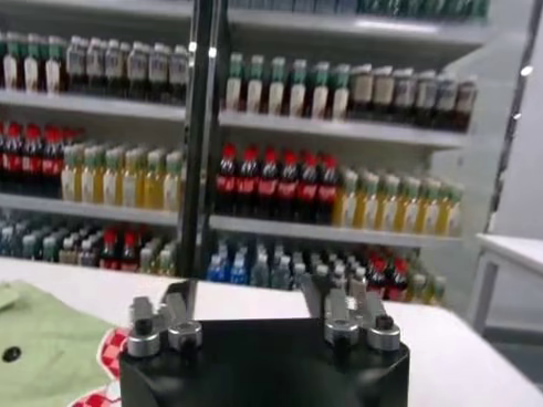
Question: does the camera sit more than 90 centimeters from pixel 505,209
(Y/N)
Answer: Y

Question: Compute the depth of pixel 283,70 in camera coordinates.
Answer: Around 126.6 centimeters

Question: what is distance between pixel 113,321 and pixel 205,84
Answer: Around 86.4 centimeters

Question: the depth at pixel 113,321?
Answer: Around 42.1 centimeters

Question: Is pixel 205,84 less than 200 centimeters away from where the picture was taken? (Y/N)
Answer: Y

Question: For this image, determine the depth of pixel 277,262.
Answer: Around 133.0 centimeters

